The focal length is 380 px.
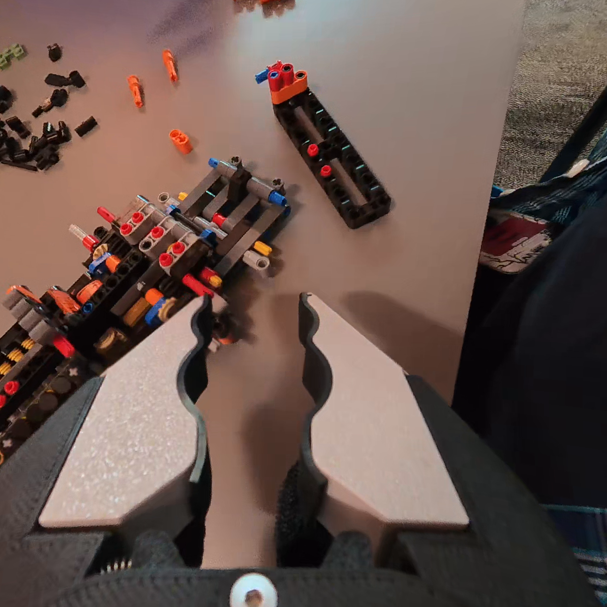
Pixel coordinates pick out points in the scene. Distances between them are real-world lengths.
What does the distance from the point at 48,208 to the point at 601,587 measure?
31.3 centimetres

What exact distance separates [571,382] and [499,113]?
0.157m

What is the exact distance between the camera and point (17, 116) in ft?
0.904

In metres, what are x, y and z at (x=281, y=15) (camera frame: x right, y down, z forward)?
(-0.020, -0.198, 0.287)

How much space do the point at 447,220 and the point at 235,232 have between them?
0.109 metres

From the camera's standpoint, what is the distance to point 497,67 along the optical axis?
246 millimetres

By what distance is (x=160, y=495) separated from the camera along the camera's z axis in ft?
0.198

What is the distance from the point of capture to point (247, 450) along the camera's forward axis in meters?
0.166

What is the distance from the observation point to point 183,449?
69 millimetres

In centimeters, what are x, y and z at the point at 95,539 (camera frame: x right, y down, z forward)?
(-3.3, 3.7, 5.2)

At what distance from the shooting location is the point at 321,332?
11.1 centimetres

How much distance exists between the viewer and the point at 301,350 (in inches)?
7.27

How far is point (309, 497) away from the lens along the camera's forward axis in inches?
2.84

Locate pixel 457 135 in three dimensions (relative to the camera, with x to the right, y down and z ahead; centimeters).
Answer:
(8.0, -8.8, 23.0)

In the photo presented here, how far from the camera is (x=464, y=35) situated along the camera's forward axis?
26.0cm
